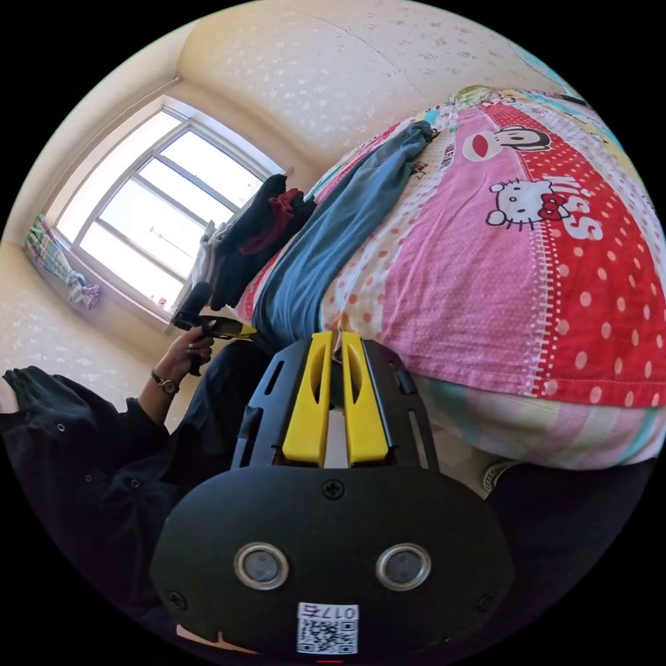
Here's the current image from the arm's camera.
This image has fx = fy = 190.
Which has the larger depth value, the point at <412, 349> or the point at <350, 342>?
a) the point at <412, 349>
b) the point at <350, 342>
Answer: a
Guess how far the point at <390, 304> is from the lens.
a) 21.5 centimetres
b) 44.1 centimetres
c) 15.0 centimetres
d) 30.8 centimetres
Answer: c
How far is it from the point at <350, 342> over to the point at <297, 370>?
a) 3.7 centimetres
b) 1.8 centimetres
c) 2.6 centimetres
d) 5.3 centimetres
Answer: a
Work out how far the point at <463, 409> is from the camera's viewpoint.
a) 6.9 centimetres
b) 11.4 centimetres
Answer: b
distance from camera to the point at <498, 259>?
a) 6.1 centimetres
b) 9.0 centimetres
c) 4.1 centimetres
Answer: b
